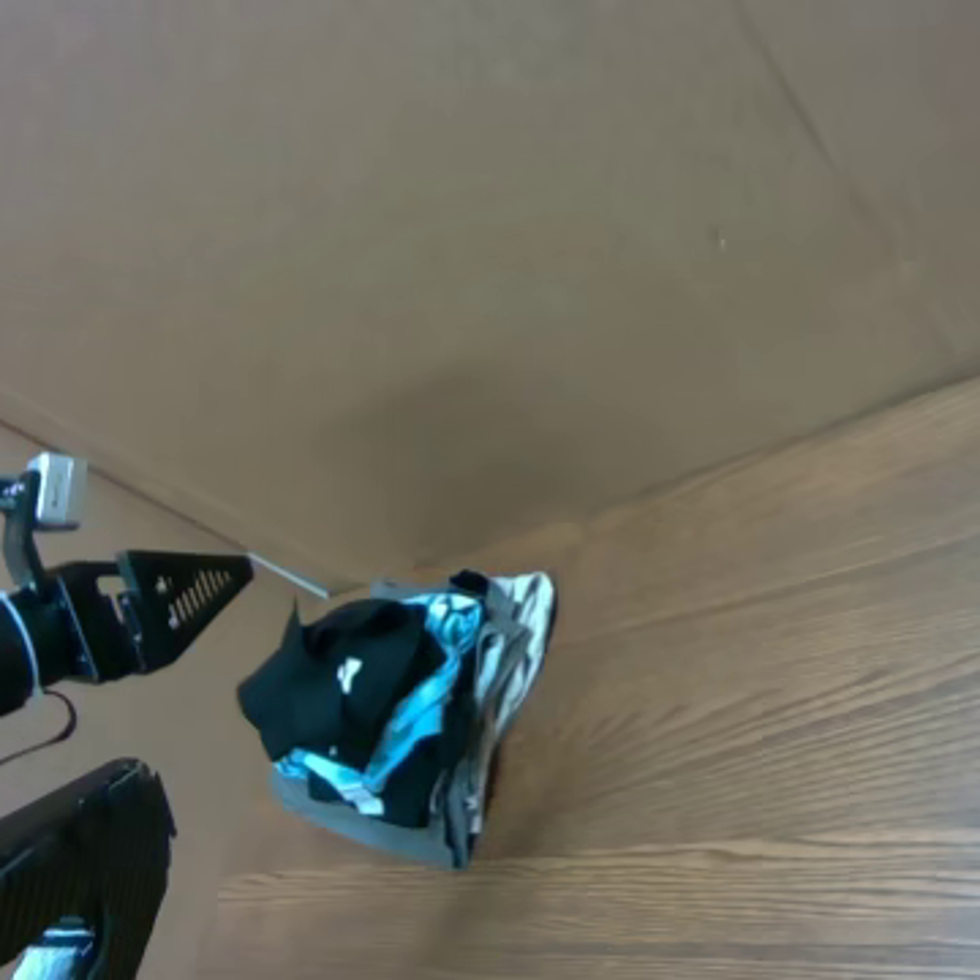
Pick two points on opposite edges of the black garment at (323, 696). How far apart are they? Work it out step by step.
True size ≈ 19.3 cm
Edge pixels: (277, 759), (394, 602)
Size in the image = √((394 - 277)² + (759 - 602)²) = 196 px
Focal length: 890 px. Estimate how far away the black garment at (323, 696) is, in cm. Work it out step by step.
Depth = focal length · true size / size in the image = 890 · 19.3 / 196 = 87.6 cm
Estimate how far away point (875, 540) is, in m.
0.747
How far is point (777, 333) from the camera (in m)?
0.759
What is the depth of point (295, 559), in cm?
117.4
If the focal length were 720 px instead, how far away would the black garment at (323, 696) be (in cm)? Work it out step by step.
Depth = focal length · true size / size in the image = 720 · 19.3 / 196 = 70.9 cm
